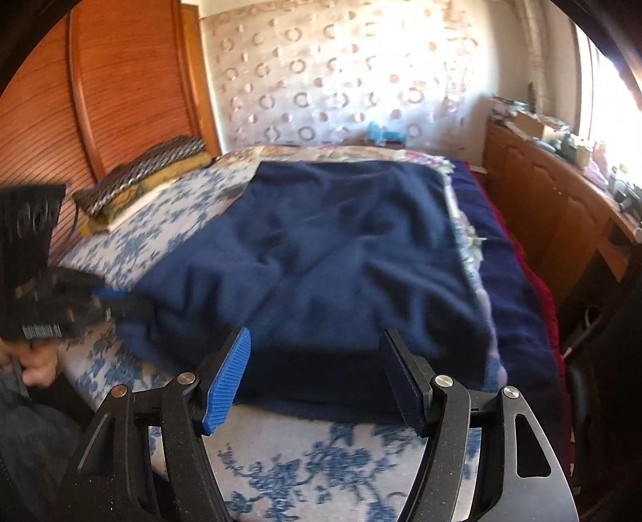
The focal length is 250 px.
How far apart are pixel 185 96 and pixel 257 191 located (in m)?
1.29

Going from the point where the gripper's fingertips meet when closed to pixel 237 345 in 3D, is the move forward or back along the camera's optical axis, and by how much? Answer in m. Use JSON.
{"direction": "back", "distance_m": 0.036}

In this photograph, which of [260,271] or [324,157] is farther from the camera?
[324,157]

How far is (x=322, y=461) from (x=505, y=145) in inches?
78.14

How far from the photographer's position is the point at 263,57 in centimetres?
150.9

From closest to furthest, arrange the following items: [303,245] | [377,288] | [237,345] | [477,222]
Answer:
[237,345] → [377,288] → [303,245] → [477,222]

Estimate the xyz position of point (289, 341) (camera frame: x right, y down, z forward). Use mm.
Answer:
(-14, 43, 135)

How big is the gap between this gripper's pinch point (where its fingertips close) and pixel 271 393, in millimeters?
49

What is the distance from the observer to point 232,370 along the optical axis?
8.4cm

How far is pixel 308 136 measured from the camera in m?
1.97

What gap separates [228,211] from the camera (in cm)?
29.1

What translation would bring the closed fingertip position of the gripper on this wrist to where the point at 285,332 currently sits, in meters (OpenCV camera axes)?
(-0.018, 0.002, 0.010)

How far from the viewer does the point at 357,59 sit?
55.46 inches

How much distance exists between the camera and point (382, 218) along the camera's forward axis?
0.746 ft

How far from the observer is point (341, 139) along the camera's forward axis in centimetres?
192.1

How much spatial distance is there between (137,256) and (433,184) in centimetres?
39.0

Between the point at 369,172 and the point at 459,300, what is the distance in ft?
0.69

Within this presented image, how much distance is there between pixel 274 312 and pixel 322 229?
0.10m

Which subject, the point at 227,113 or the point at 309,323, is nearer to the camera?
the point at 309,323

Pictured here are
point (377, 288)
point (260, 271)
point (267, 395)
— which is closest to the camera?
point (267, 395)

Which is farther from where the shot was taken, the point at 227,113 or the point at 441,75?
the point at 227,113

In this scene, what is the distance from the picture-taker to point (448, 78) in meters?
1.28

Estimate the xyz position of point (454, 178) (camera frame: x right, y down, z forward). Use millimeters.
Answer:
(669, -418, 991)

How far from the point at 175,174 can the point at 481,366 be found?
57.4 cm

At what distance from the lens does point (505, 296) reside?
18.34 inches

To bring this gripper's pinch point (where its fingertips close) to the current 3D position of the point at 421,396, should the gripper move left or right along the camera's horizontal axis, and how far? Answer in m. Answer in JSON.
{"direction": "right", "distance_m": 0.032}

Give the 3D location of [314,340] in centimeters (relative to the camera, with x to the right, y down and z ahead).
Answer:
(0.0, 4.2, 13.4)
